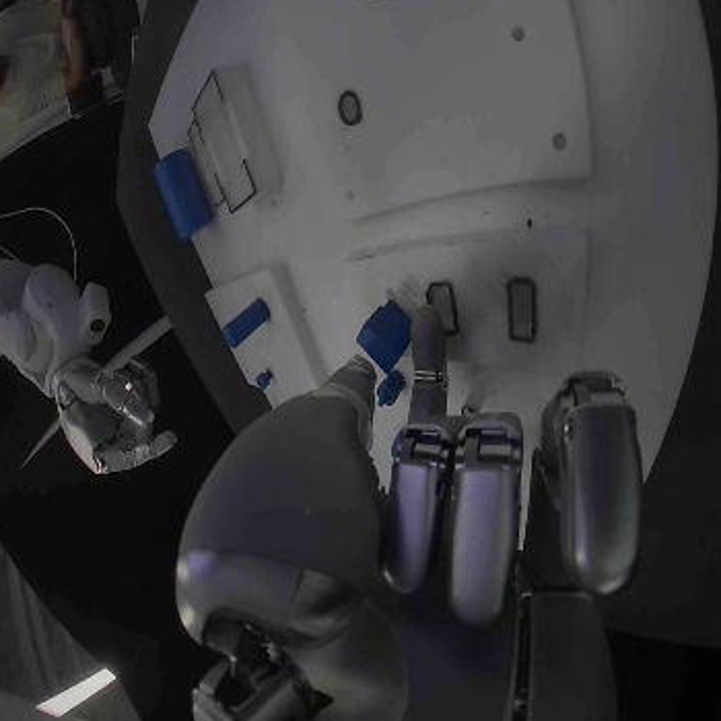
Question: Depth estimate for the surface at (x=213, y=174), please. Give it in centimetres.
Answer: 18 cm

Question: The surface at (x=332, y=163) from the surface at (x=307, y=336), distance? Give it in centimetres.
Answer: 12 cm

Question: Estimate how far the surface at (x=186, y=322) lies from the surface at (x=233, y=281) in the physical scene. Give it in centimetres.
Answer: 33 cm

Question: Which is closer to the camera if you compare the surface at (x=332, y=163) and the surface at (x=233, y=281)?
Answer: the surface at (x=332, y=163)

Question: Estimate how far from the lens the surface at (x=186, y=322) is. Give it in centimetres.
Answer: 49 cm

Question: I'm trying to tell which is farther from the camera, the surface at (x=248, y=184) or the surface at (x=474, y=289).
Answer: the surface at (x=248, y=184)

Question: please estimate depth for the surface at (x=307, y=336)
Give it in centimetres.
Answer: 23 cm

Question: how far the surface at (x=213, y=174) from the surface at (x=248, y=184)
Give it in centimetres.
Answer: 6 cm

